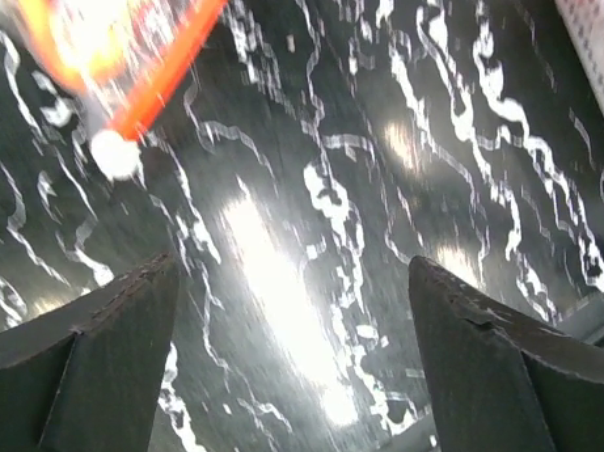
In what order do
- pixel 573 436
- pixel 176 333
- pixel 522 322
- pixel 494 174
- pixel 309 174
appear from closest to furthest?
pixel 573 436, pixel 522 322, pixel 176 333, pixel 309 174, pixel 494 174

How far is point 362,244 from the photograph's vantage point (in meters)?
0.376

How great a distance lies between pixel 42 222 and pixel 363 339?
0.231 meters

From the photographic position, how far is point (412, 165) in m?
0.387

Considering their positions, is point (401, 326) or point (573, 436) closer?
point (573, 436)

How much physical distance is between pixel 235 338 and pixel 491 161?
242 mm

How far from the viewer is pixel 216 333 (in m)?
0.348

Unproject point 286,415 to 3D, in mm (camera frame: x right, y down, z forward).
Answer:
(-11, 131, 361)

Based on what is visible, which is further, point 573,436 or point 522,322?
point 522,322

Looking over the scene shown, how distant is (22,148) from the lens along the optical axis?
0.316 meters

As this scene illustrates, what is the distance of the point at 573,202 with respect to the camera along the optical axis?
42.8cm

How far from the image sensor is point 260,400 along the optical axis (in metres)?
0.356

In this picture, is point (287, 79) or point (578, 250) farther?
point (578, 250)

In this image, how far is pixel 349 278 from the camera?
14.70 inches

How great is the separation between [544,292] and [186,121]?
0.313 m

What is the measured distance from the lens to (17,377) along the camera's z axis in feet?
0.230

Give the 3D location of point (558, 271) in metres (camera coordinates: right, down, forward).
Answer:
(0.213, 0.038, 0.424)

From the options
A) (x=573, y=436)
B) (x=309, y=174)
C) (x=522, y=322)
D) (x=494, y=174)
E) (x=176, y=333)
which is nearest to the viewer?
(x=573, y=436)

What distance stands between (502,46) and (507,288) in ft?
0.649

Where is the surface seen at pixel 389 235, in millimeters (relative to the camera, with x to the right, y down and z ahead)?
(65, 7, 382)

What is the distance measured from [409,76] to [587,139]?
0.572 ft

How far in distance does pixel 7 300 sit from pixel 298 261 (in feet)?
0.609

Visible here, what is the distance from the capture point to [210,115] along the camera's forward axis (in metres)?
0.347
